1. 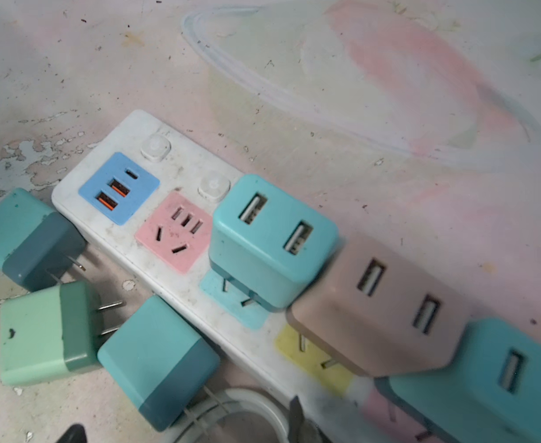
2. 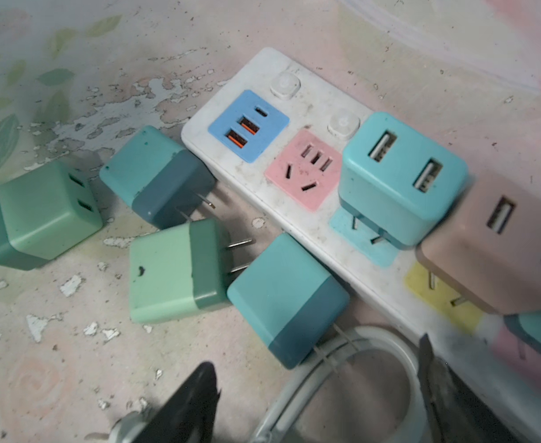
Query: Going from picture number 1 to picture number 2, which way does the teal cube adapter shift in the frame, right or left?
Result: right
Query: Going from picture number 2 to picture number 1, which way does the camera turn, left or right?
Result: right
